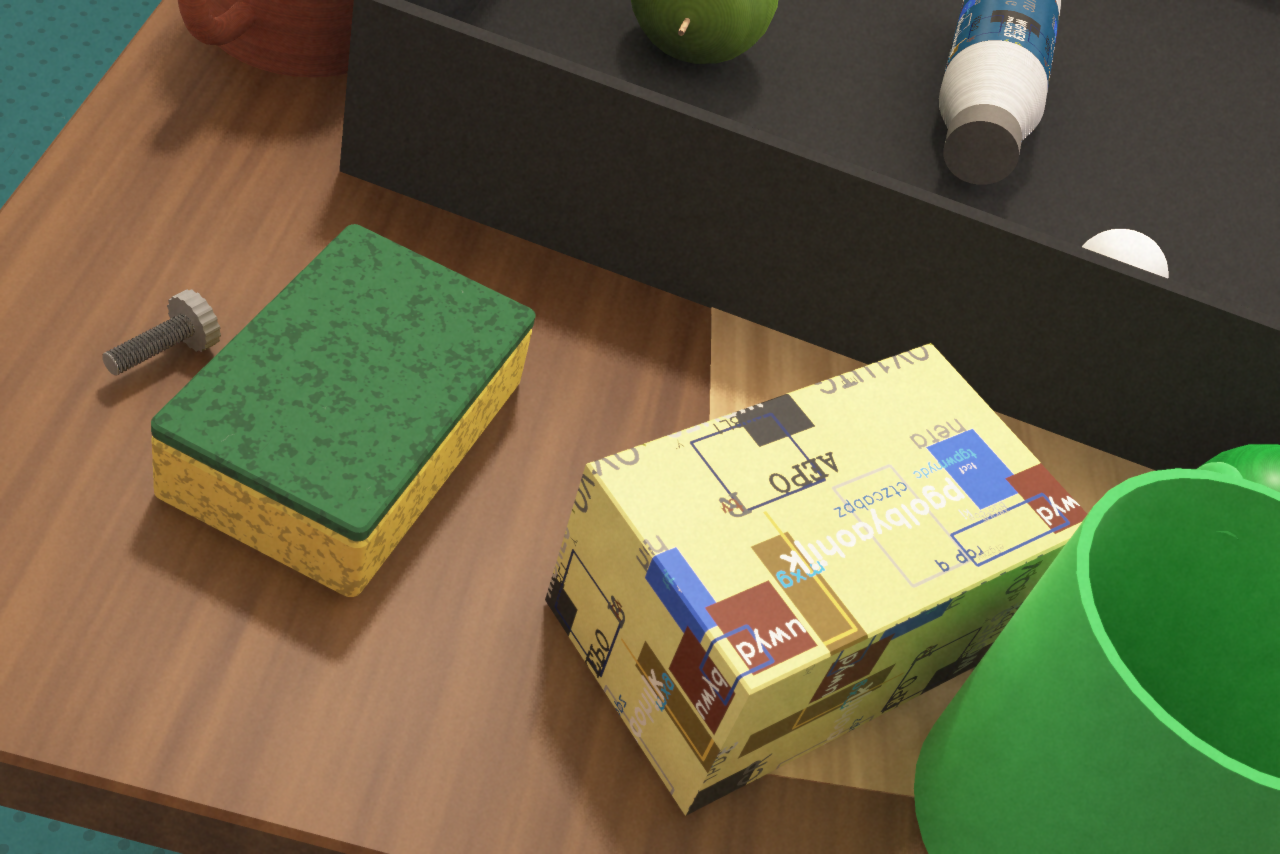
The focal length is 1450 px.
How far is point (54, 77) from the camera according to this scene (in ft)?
5.316

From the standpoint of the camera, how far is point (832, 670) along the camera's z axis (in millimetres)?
364

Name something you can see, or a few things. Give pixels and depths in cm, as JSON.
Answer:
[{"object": "bottle", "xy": [996, 84], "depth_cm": 59.0}, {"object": "bolt", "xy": [179, 328], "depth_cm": 44.7}]

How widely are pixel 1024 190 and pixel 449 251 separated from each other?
254 millimetres

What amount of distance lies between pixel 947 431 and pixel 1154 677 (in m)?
0.095

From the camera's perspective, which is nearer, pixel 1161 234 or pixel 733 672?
pixel 733 672

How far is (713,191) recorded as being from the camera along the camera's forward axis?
0.490 m

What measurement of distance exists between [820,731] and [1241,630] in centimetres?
11.8

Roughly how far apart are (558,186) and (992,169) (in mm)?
191

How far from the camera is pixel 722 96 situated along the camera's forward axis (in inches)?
24.02

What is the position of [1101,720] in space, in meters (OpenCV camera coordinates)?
(0.104, 0.066, 0.325)

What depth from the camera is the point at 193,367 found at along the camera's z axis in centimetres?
45.4

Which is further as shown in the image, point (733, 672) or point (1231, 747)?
point (1231, 747)

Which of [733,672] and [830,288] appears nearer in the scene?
[733,672]

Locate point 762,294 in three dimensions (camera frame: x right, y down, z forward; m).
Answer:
(0.044, -0.047, 0.515)

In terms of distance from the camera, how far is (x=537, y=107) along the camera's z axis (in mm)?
486

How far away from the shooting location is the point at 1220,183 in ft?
2.136

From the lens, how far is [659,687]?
1.245 ft
